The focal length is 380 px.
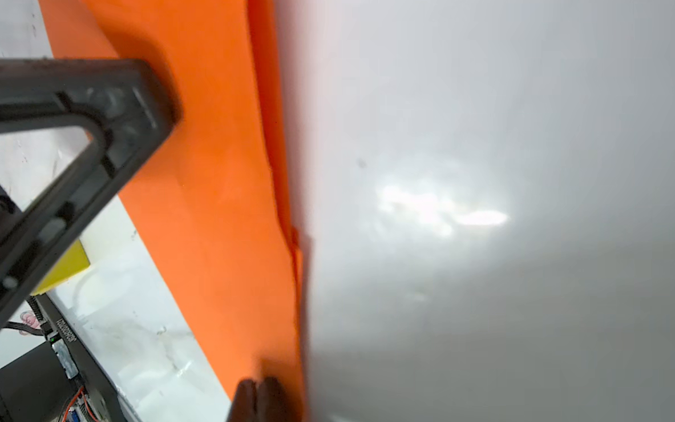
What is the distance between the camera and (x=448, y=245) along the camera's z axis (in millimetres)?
52

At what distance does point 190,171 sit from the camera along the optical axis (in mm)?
78

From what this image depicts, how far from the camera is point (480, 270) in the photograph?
2.00 inches

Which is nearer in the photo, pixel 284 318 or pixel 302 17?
pixel 302 17

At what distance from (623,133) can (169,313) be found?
130 mm

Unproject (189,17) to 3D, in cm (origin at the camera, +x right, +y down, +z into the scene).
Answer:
(-2.4, -3.0, 5.8)

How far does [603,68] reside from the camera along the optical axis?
0.036m

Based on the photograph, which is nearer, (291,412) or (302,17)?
(302,17)

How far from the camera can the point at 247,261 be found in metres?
0.078

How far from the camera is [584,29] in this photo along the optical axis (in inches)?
1.41

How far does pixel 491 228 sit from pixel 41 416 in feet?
1.311

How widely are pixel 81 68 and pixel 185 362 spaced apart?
10.9 centimetres

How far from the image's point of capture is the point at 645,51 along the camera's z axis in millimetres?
35

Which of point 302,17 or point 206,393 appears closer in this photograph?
point 302,17

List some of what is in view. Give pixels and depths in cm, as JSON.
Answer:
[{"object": "sheet", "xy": [182, 95], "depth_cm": 6.8}]

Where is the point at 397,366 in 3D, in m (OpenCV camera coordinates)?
(0.009, 0.023, 0.066)

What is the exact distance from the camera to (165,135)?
2.84 inches
